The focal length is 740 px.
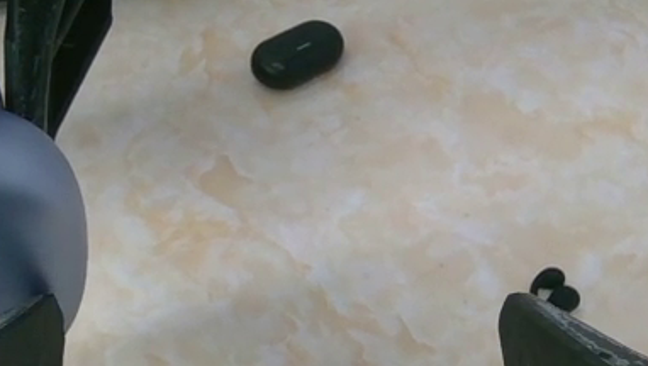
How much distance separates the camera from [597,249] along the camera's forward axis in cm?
41.2

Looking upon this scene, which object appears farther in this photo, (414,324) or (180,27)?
(180,27)

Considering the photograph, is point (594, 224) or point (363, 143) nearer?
point (594, 224)

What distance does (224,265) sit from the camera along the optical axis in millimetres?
404

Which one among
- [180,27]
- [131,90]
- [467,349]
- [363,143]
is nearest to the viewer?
[467,349]

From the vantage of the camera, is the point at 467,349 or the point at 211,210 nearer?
the point at 467,349

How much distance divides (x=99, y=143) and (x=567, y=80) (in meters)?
0.310

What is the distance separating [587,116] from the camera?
0.477 meters

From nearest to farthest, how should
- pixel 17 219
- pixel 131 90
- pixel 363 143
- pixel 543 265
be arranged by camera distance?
pixel 17 219 < pixel 543 265 < pixel 363 143 < pixel 131 90

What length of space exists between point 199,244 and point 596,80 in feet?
0.937

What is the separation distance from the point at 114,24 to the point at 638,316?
398mm

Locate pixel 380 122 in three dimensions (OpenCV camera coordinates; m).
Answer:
(0.036, -0.038, 0.474)

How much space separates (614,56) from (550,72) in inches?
1.95

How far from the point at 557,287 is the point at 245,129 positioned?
211 mm

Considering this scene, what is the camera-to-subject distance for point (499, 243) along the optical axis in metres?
0.414

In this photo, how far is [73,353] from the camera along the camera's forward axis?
14.56 inches

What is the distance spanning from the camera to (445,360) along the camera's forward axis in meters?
0.368

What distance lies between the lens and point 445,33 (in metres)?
0.528

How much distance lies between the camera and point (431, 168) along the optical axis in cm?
44.9

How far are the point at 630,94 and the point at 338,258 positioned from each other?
0.233 m

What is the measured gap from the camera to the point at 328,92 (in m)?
0.490

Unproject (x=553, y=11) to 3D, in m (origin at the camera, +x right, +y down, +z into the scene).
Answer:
(0.167, -0.125, 0.545)

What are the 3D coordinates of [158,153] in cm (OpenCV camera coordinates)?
(-10.3, -1.8, 45.7)
